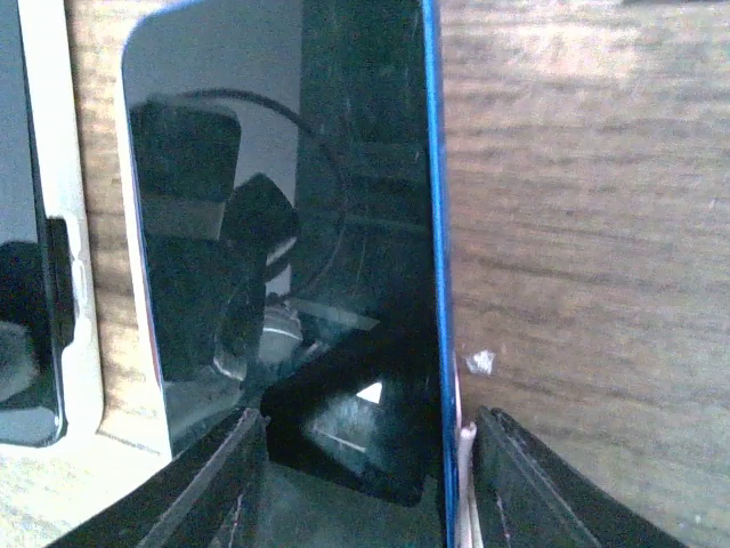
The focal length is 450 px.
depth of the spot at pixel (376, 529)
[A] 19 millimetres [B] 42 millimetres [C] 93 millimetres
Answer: [C] 93 millimetres
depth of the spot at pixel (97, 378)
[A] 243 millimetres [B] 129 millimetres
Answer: [B] 129 millimetres
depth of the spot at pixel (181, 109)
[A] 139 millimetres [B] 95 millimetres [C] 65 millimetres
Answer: [B] 95 millimetres
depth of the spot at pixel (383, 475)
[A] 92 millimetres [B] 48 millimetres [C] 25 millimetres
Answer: [A] 92 millimetres
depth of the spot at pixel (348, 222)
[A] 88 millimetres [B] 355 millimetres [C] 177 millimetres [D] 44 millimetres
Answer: [A] 88 millimetres
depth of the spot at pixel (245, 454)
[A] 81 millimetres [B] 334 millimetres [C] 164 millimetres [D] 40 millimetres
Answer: [A] 81 millimetres
